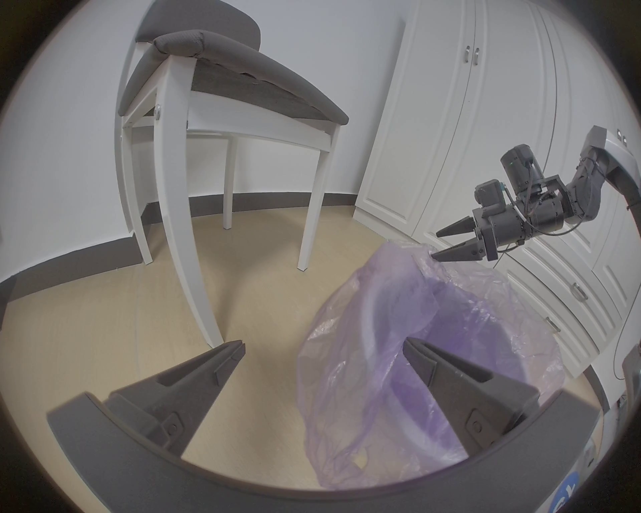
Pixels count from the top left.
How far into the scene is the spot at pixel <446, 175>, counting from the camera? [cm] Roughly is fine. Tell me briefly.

I'd estimate 61 cm.

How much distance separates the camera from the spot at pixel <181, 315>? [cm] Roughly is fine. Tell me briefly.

I'd estimate 31 cm.

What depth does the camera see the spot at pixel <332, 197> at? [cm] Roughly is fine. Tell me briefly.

Estimated at 117 cm.

